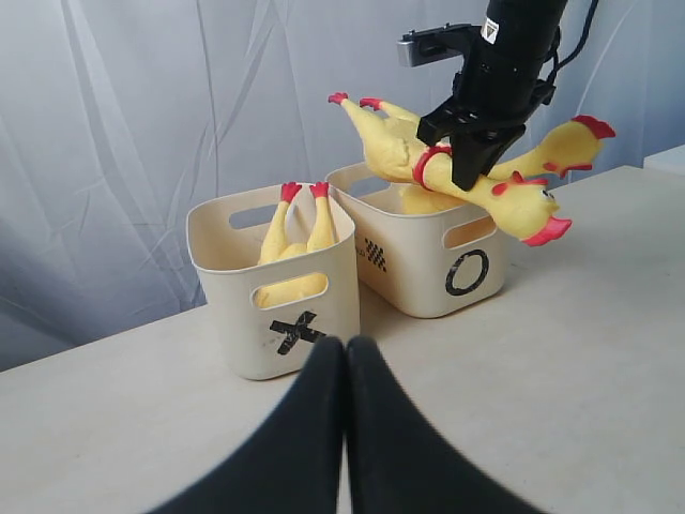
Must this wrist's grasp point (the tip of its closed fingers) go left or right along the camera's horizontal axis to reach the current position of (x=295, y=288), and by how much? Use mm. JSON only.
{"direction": "left", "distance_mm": 49}

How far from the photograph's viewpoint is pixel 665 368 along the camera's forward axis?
52.0 cm

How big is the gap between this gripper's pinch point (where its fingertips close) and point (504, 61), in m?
0.371

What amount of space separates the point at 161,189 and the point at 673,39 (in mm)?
1036

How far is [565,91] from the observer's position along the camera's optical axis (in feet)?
3.417

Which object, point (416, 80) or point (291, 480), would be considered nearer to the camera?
point (291, 480)

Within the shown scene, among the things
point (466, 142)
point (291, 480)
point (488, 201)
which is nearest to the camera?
point (291, 480)

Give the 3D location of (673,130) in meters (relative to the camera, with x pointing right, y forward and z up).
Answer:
(0.731, 1.171, 0.226)

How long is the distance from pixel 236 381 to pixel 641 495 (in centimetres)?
38.8

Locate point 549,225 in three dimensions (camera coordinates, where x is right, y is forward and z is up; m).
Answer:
(0.188, 0.477, 0.007)

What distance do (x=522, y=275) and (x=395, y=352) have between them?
23.2 cm

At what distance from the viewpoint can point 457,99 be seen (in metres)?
0.470

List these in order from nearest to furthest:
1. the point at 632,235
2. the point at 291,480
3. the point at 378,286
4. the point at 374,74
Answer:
the point at 291,480, the point at 378,286, the point at 632,235, the point at 374,74

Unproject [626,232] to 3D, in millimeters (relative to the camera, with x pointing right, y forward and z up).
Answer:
(424, 790, 0)

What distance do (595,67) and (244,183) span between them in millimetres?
722

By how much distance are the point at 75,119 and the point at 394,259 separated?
0.489 m

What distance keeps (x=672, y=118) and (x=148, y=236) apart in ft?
3.621

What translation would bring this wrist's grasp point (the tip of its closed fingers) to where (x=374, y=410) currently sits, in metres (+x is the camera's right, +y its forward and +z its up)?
(0.004, -0.035, 0.004)

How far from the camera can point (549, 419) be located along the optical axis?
1.574 ft

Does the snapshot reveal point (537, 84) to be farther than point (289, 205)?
No

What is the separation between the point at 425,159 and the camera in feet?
1.856

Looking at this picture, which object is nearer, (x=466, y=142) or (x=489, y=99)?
(x=489, y=99)

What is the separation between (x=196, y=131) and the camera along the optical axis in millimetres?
802

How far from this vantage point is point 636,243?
759 millimetres

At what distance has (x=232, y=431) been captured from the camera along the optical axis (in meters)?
0.512

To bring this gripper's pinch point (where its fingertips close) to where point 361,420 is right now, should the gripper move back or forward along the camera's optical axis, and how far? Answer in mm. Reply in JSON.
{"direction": "back", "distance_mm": 37}

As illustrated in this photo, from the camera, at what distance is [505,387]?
52.3cm
